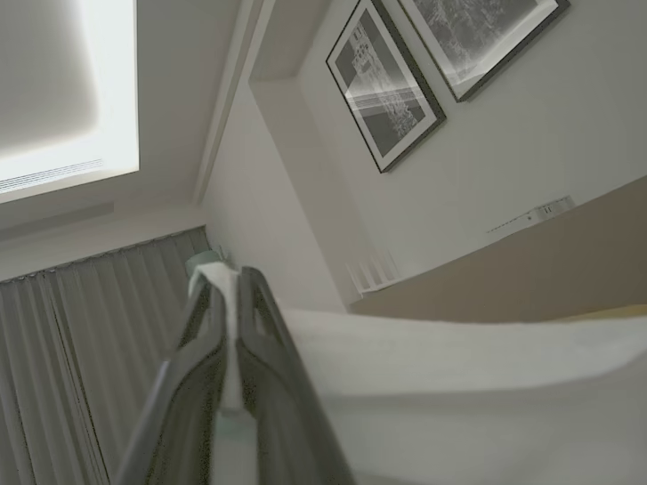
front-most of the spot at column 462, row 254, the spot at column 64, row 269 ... spot at column 462, row 254
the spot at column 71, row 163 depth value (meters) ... 2.8
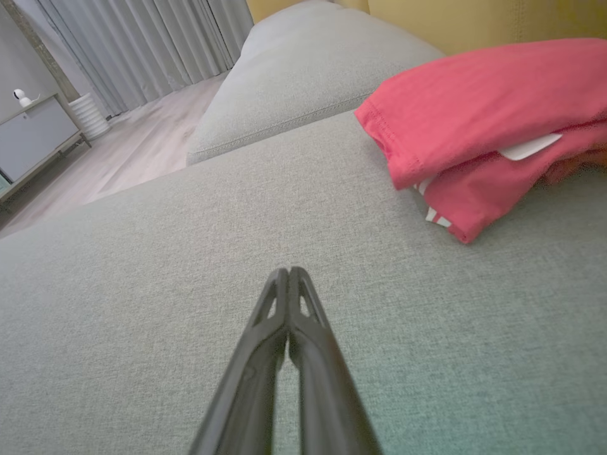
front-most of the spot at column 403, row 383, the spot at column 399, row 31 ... spot at column 403, row 383
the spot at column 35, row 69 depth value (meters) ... 2.7
